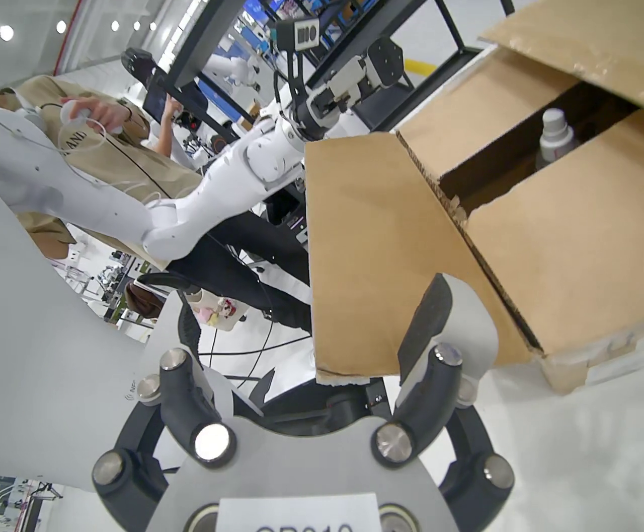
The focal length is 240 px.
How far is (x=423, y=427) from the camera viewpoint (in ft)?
0.197

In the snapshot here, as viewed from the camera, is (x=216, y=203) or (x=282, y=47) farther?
(x=216, y=203)

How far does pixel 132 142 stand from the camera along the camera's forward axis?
0.717m

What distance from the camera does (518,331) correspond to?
137 mm

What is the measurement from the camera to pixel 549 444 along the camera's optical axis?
0.659 ft

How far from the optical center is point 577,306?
0.389 ft

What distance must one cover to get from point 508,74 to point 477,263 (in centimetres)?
21.3

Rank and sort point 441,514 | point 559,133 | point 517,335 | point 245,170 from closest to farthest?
1. point 441,514
2. point 517,335
3. point 559,133
4. point 245,170

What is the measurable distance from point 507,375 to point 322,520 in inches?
11.62

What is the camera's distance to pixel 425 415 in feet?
0.203

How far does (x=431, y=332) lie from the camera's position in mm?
80

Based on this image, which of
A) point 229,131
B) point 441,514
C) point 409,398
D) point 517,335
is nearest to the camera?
point 441,514

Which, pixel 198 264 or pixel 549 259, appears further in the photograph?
pixel 198 264

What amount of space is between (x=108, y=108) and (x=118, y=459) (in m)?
0.885

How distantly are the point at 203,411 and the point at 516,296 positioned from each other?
17.1cm

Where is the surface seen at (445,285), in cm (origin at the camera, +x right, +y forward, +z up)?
(5.0, 9.1, -0.7)

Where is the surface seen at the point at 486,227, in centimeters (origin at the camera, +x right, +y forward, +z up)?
(12.8, 17.5, 2.9)

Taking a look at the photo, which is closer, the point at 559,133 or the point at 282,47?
the point at 559,133

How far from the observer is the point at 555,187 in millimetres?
152

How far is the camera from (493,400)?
246 mm

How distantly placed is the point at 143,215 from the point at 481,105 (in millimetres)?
618

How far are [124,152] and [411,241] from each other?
86.1cm

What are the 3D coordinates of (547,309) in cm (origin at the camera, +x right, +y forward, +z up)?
(13.1, 12.8, -2.3)
